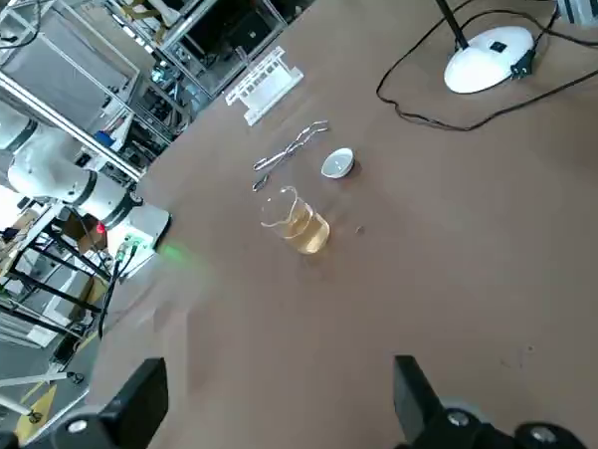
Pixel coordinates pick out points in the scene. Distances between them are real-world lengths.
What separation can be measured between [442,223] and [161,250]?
0.81 metres

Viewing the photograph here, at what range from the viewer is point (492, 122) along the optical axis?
557mm

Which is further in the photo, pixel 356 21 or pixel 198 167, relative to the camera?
pixel 198 167

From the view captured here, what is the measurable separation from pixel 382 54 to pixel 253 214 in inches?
19.09

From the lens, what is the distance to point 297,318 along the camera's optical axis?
0.59 m

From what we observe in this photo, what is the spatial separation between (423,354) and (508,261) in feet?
0.47

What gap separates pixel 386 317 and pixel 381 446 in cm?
14.6

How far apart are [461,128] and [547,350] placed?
35.6 cm

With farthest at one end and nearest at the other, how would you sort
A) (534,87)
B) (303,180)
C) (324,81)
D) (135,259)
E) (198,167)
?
1. (198,167)
2. (135,259)
3. (324,81)
4. (303,180)
5. (534,87)

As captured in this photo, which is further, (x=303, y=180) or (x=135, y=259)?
(x=135, y=259)

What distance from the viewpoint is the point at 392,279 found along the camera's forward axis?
515 mm

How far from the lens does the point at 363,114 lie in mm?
797

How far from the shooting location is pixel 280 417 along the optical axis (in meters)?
0.51

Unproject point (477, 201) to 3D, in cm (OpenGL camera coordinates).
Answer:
(23.2, 3.0, -49.8)

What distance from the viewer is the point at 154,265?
105.4 cm

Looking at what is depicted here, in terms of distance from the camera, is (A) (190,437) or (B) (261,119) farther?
(B) (261,119)

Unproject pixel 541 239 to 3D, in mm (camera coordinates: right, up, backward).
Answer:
(266, -16, -416)

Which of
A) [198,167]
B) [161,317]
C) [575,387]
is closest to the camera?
[575,387]

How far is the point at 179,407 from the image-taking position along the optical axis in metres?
0.65

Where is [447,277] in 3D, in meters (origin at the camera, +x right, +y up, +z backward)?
(0.180, -0.064, -0.464)

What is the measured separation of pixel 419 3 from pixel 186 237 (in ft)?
2.72

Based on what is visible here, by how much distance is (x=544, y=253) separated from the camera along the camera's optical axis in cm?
40.5

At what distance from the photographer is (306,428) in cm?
47.1
